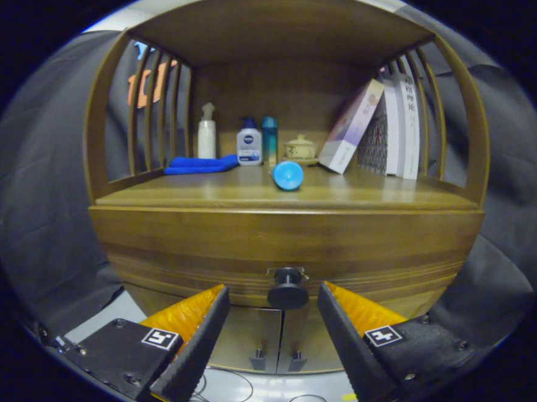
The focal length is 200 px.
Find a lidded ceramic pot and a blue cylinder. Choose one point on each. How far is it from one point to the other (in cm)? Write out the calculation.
Lidded ceramic pot: pixel (300, 147), depth ≈ 40.2 cm
Blue cylinder: pixel (288, 174), depth ≈ 19.4 cm
Gap across the image ≈ 12.1 cm
Depth gap = 40.2 - 19.4 = 20.8 cm
Total distance = √(gap across the image² + depth gap²) = √(12.1² + 20.8²) = 24.1 cm
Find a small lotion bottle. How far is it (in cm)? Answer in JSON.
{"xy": [249, 146], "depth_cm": 44.7}
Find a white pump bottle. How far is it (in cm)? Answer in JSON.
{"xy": [206, 133], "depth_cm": 43.2}
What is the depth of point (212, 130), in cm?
43.9
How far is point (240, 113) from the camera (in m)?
0.452
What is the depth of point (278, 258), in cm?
17.7
